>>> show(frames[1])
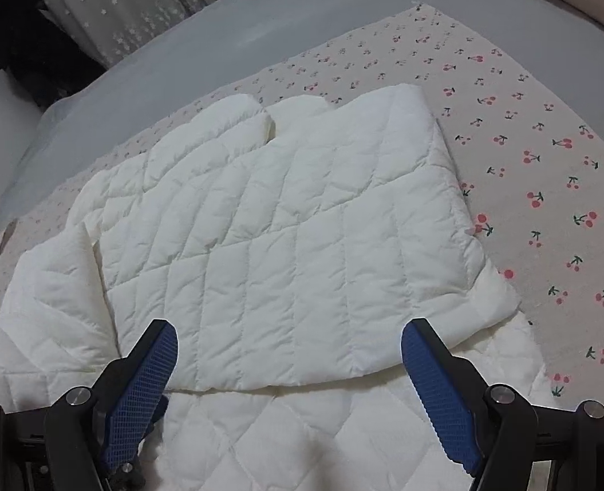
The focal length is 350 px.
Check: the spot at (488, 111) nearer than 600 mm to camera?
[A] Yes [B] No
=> [A] Yes
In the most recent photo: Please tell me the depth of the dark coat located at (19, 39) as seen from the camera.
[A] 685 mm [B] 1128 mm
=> [B] 1128 mm
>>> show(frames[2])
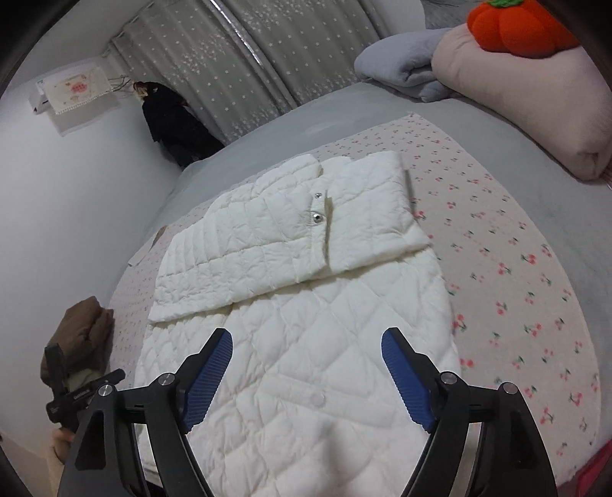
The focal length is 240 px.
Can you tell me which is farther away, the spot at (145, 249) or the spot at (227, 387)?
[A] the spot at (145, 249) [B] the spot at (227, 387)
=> [A] the spot at (145, 249)
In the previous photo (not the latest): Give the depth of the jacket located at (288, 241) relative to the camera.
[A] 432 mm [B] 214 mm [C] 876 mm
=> [B] 214 mm
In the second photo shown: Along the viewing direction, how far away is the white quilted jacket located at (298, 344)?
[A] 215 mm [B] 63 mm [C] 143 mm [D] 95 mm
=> [A] 215 mm
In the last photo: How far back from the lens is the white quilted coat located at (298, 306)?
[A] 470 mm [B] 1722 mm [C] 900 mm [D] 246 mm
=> [D] 246 mm
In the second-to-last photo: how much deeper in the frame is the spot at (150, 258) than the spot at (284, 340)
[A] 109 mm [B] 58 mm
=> [B] 58 mm
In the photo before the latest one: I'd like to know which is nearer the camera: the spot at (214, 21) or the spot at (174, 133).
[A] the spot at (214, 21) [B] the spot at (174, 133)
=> [B] the spot at (174, 133)
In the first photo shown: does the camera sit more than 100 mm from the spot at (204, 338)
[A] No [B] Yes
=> [B] Yes
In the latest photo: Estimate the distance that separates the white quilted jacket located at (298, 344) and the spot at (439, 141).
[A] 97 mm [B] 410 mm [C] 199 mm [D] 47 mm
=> [B] 410 mm
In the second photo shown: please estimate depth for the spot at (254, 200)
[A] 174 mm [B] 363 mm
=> [B] 363 mm
